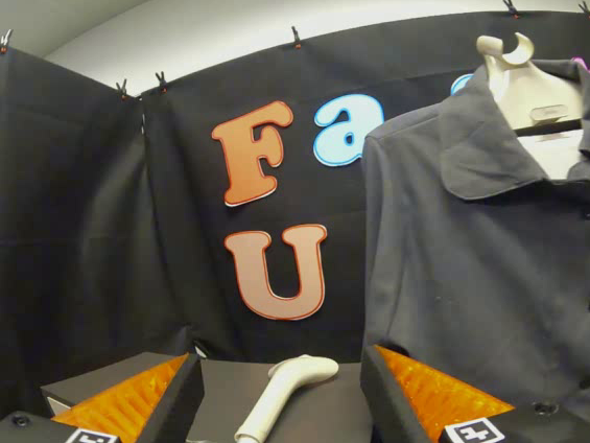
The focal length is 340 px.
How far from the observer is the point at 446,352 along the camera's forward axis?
271 mm

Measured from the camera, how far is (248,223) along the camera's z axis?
1.087 m

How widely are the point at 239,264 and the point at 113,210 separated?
0.464 m

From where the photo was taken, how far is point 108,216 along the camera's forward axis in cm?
96.8

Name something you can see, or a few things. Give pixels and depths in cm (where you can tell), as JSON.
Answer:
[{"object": "pale hanger", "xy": [523, 85]}, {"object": "dark grey button-up shirt", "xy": [540, 247], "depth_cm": 26.0}, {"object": "grey cabinet", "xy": [320, 428], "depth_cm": 34.2}]

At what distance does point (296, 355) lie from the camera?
1.003 m

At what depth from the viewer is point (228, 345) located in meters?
1.099

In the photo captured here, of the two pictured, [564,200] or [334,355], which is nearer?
[564,200]

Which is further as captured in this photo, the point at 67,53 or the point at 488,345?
the point at 67,53

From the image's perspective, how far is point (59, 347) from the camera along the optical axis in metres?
0.687

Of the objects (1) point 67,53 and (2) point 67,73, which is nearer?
(2) point 67,73

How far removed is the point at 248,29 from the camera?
49.14 inches

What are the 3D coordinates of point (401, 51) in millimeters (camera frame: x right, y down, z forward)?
(369, -653, 982)

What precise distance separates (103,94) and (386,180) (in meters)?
1.135

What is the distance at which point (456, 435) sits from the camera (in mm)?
67

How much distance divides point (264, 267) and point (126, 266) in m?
0.448

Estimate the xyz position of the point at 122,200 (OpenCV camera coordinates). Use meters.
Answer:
(-0.573, -0.082, 1.036)

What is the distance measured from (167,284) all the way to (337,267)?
24.12 inches
